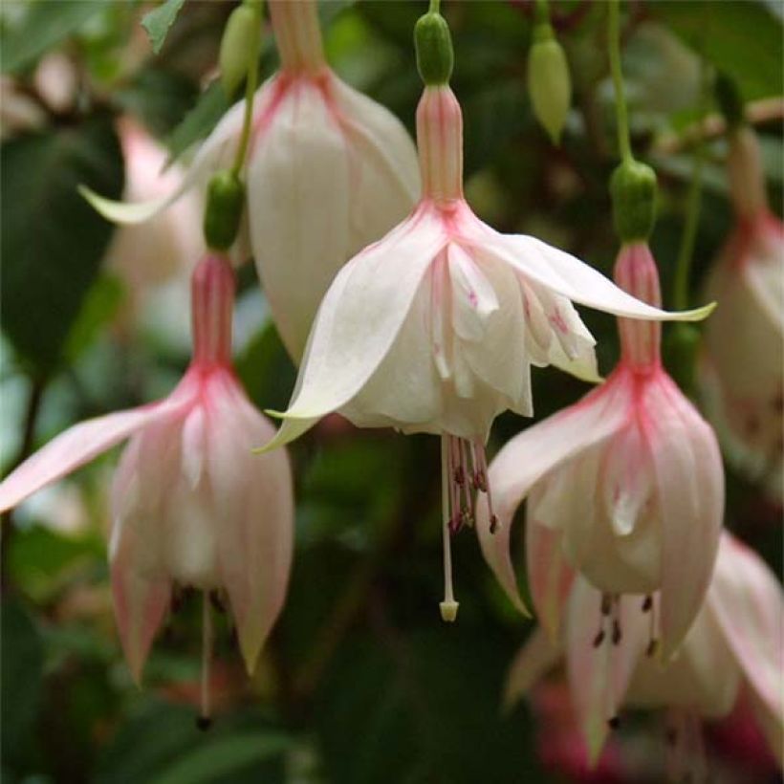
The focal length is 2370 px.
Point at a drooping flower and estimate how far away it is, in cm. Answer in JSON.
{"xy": [447, 320], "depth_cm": 31.0}
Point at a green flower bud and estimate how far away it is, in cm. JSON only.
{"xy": [549, 81], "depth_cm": 35.5}
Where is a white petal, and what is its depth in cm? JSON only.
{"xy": [250, 516], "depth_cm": 33.6}
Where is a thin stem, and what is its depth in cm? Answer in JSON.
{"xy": [691, 217], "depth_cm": 38.4}
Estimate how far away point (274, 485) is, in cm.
33.8
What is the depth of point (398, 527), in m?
0.500
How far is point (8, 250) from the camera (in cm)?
39.4
